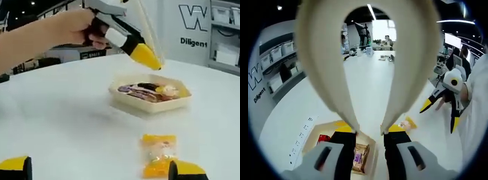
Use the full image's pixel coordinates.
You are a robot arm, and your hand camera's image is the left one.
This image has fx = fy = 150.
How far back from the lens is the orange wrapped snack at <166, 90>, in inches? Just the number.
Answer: 12.6
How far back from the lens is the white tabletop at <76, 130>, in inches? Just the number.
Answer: 8.9
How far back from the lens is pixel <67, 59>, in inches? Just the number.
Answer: 93.1
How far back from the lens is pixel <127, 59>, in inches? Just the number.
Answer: 37.4
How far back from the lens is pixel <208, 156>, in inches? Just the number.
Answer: 6.8
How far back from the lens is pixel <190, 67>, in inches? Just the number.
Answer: 32.8
